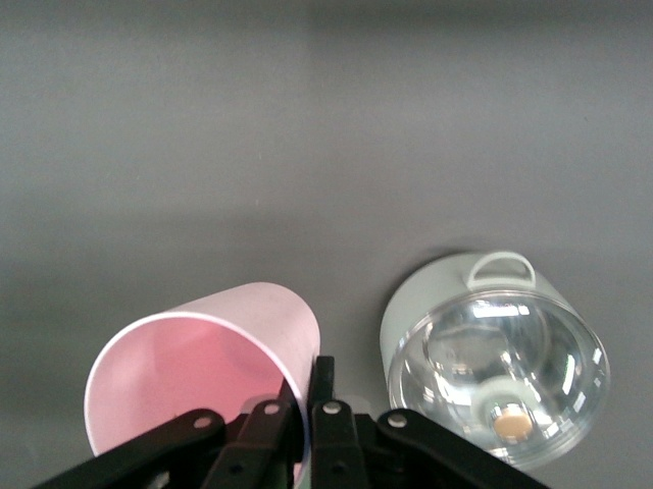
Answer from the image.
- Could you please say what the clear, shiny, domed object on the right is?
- A transparent lid
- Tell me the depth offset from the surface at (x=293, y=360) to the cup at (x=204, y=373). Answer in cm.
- 6.4 centimetres
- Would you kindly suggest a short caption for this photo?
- Robot gripper near two containers on grey
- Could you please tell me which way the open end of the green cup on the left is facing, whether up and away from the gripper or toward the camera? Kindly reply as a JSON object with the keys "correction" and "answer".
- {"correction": "The cup on the left is pink, not green.", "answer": "Its open end faces toward the camera."}
